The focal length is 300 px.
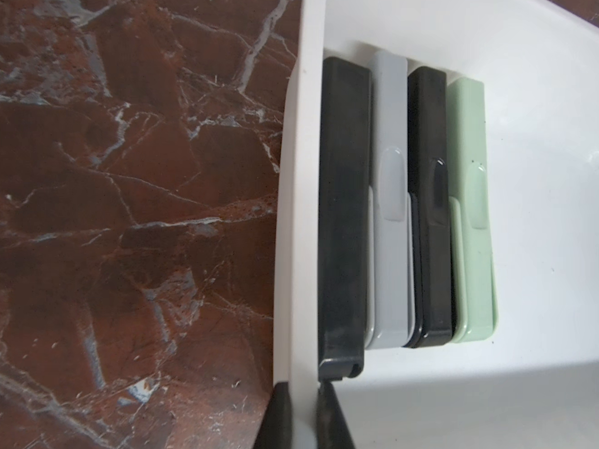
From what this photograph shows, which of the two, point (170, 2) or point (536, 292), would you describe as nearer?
point (170, 2)

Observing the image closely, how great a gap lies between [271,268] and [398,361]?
9.6cm

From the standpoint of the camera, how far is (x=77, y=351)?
0.454ft

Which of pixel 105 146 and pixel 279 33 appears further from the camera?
pixel 279 33

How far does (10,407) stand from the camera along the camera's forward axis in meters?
0.129

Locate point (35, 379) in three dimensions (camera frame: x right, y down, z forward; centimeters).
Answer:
(-11.5, 6.3, 13.2)

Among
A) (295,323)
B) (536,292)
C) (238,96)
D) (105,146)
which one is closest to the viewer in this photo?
(295,323)

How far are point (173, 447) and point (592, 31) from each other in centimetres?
29.6

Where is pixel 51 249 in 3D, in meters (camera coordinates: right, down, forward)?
(-0.113, 0.011, 0.139)

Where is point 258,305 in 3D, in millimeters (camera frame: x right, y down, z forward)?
(-22, 41, 166)

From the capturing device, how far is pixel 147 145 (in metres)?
0.157

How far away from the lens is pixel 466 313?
163 millimetres

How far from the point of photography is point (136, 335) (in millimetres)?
146

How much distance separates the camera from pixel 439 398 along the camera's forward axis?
0.190 meters

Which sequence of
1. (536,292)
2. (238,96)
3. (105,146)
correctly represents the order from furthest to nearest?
(536,292) > (238,96) > (105,146)

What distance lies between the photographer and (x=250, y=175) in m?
0.172

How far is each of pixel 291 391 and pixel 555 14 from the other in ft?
0.679

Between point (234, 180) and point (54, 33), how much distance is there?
0.349 ft

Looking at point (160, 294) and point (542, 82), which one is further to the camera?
point (542, 82)

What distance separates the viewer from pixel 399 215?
0.154m

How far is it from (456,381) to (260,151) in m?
0.184

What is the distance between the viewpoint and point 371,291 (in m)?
0.145

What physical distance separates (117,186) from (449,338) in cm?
18.5
